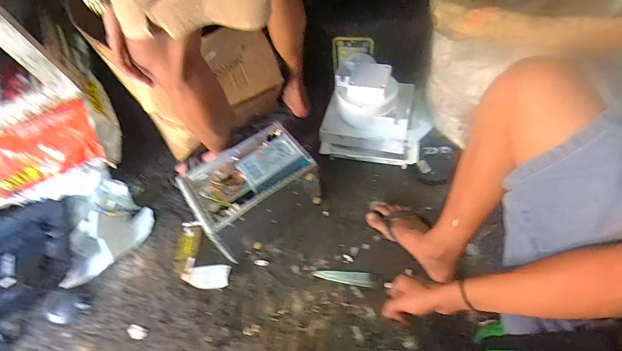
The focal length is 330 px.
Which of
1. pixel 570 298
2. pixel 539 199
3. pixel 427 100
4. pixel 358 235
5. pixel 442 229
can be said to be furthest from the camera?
pixel 427 100

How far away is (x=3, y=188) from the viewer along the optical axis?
84.1cm

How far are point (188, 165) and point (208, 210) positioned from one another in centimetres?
28.9

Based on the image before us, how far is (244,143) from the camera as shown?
819mm

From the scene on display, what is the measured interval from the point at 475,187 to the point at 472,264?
279mm

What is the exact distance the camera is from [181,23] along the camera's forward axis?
1.462 feet

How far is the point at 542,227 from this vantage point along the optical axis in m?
0.483

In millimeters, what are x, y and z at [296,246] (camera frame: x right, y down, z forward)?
(-38, 181, 850)

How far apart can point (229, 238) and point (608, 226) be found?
72.8cm

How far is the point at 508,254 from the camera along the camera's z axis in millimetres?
525

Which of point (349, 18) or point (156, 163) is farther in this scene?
point (156, 163)

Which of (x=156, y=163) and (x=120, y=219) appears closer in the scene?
(x=120, y=219)

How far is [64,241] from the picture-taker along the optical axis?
876mm

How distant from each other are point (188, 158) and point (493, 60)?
826mm

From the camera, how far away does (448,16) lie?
59.6 cm

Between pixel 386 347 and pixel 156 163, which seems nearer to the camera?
pixel 386 347

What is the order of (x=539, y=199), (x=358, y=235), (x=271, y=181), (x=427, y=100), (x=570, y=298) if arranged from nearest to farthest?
(x=570, y=298)
(x=539, y=199)
(x=271, y=181)
(x=358, y=235)
(x=427, y=100)

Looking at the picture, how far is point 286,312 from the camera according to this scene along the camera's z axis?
30.38 inches

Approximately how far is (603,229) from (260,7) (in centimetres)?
53.6

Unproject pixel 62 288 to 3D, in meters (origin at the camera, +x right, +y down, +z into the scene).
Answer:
(-0.623, 0.283, 0.828)

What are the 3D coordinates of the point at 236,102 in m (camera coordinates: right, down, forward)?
(-0.204, -0.199, 0.907)

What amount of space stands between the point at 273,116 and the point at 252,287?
1.849 ft

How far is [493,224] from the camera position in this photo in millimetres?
818
